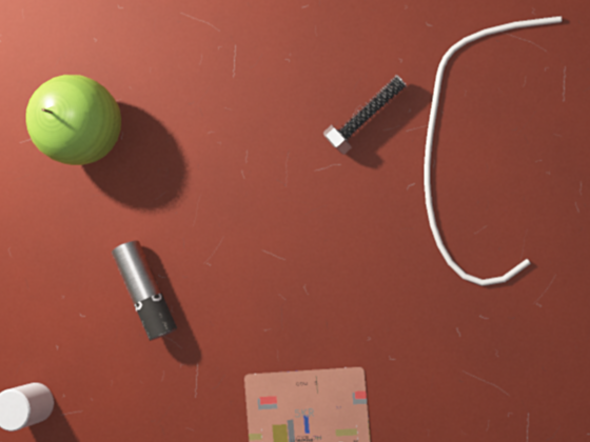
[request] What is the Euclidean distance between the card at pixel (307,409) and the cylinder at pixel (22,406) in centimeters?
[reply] 20.0
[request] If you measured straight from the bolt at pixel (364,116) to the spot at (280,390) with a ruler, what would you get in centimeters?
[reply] 20.0
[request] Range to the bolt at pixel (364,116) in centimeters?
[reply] 51.3
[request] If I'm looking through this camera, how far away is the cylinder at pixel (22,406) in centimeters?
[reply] 54.3
